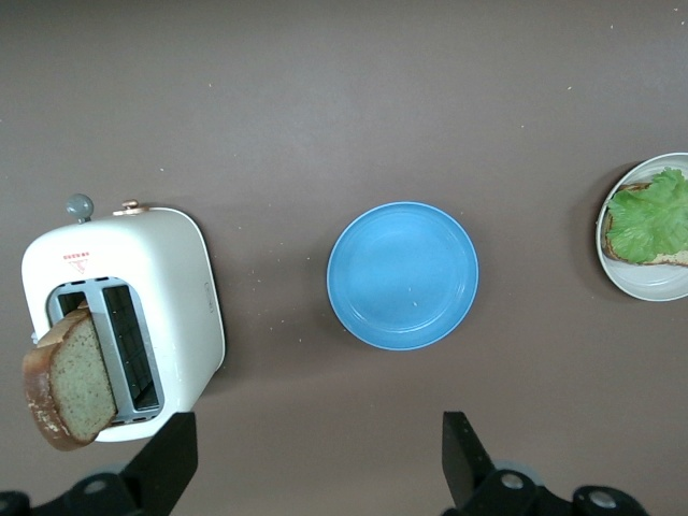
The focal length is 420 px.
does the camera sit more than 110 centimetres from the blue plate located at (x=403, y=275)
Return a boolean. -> False
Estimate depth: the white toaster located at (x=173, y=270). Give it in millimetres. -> About 421 millimetres.
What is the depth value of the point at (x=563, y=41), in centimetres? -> Depth: 51.8 centimetres.
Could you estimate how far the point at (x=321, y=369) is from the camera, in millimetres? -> Maybe 583 millimetres.
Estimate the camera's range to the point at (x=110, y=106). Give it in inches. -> About 19.9 inches from the camera.
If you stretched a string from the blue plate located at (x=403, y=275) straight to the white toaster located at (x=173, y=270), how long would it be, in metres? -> roughly 0.285 metres
